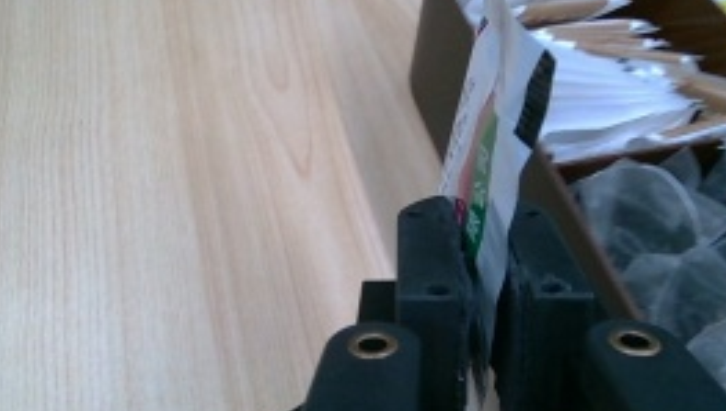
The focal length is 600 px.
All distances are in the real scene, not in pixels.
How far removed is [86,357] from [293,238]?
7.3 centimetres

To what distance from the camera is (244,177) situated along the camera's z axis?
23.2 cm

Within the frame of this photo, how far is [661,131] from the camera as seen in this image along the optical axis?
0.191 meters

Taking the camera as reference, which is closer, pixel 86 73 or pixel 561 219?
pixel 561 219

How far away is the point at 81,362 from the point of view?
0.186 m

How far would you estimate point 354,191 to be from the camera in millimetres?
231

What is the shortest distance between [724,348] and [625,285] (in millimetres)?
33

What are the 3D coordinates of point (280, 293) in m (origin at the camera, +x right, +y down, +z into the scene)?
(-0.027, 0.030, 0.204)

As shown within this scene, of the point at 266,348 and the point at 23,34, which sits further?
the point at 23,34

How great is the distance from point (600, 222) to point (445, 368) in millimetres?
105

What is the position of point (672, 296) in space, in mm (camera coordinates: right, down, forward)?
(83, 25, 154)

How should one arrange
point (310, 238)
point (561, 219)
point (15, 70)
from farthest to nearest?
point (15, 70), point (310, 238), point (561, 219)

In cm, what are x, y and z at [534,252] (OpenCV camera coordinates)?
(2.4, 0.7, 8.2)

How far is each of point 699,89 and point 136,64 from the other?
0.225 m

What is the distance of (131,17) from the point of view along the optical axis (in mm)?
282

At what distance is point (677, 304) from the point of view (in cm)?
15.3

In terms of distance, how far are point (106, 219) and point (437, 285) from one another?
0.170m

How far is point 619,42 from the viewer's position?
242mm

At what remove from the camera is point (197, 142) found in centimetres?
24.1

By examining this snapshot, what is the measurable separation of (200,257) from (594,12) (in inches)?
7.50

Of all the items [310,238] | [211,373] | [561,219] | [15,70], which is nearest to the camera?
[561,219]

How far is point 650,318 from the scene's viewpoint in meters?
0.152

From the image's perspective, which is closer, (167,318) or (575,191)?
(575,191)
